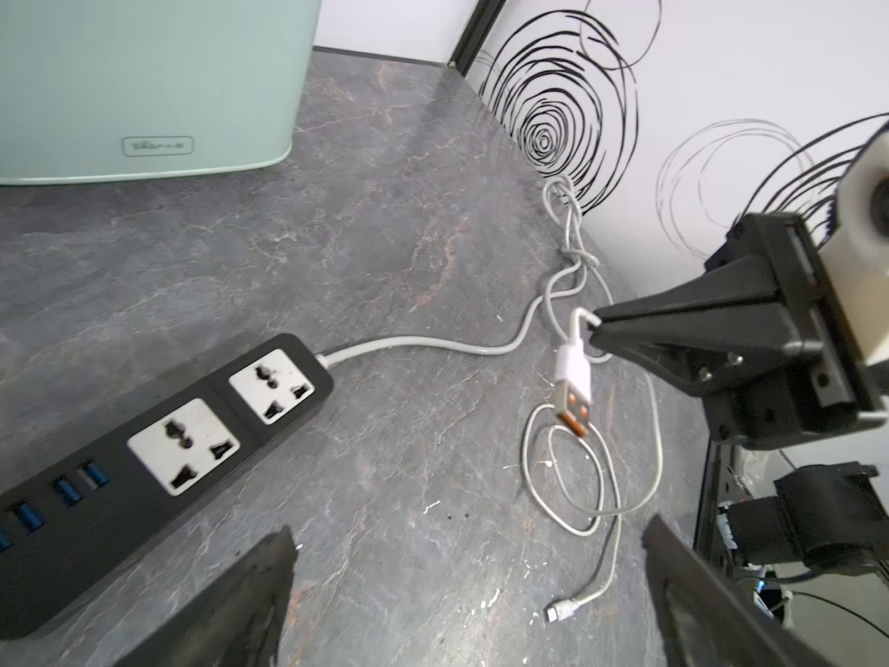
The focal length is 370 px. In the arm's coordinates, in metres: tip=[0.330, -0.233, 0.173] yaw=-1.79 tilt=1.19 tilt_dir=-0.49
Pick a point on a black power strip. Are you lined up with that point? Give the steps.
Black power strip: at (30, 554)
Going straight down, the gripper lands at: (300, 592)
Error right in the image: about -0.109 m
Error up in the image: about 0.006 m
Image right, in the arm's axes = (cos(yaw), sin(yaw)) = (cos(-1.79), sin(-1.79)) = (-0.217, -0.976)
Image up, in the arm's axes = (-sin(yaw), cos(yaw)) = (0.976, -0.217)
Move = error right * image right + error up * image up = -0.109 * (-0.217, -0.976) + 0.006 * (0.976, -0.217) = (0.030, 0.105) m
Target = tip + move = (0.330, -0.233) + (0.030, 0.105) = (0.360, -0.128) m
Length of the move = sqrt(0.030^2 + 0.105^2) = 0.109 m
Lined up (within 0.02 m)? 0.109 >= 0.02, so no
